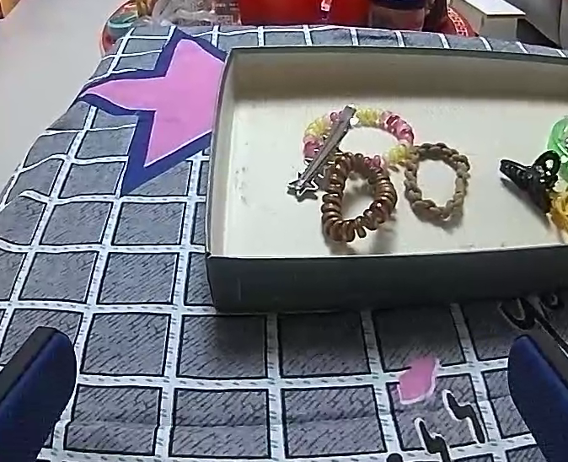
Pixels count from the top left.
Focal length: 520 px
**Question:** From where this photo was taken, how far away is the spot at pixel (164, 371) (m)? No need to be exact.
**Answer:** 0.21 m

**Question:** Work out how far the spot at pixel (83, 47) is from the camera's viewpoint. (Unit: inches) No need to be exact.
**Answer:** 69 in

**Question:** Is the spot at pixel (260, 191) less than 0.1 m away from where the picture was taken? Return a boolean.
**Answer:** false

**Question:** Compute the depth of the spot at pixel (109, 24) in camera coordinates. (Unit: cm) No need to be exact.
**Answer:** 93 cm

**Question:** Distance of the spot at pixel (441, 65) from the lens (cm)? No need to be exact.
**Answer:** 36 cm

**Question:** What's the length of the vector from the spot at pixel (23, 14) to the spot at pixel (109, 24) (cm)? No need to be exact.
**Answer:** 156 cm

